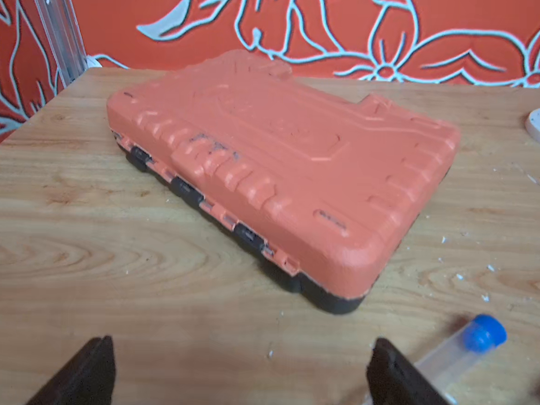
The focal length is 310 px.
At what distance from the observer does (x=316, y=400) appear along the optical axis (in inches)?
6.62

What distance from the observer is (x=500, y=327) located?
0.620ft

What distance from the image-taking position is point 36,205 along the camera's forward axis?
0.25 meters

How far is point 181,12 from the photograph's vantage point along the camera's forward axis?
17.36 inches

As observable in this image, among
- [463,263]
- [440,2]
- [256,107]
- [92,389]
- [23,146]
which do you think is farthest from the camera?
[440,2]

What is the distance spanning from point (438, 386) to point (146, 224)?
0.685 feet

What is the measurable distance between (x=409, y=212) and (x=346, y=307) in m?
0.07

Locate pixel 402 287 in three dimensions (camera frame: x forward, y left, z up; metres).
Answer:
(0.220, -0.087, -0.052)

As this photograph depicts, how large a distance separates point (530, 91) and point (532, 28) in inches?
3.38

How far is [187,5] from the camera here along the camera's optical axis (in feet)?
1.43

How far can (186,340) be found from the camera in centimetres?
18.2

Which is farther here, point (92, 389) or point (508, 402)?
point (508, 402)

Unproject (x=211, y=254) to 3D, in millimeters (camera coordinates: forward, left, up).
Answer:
(226, 43, -35)

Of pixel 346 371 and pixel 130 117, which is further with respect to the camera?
pixel 130 117

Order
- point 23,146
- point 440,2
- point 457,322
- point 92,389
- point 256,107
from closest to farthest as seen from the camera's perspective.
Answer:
1. point 92,389
2. point 457,322
3. point 256,107
4. point 23,146
5. point 440,2

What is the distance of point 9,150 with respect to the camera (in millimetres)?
297

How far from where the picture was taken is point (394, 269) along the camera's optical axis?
0.23 meters

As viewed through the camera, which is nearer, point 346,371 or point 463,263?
point 346,371

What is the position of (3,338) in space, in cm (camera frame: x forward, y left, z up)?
(17.4, 15.6, -7.4)

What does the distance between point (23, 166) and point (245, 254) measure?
0.24 meters

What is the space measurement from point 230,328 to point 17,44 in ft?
1.47

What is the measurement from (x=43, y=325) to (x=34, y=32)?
1.353 ft

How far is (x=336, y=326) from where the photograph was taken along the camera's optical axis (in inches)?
7.69
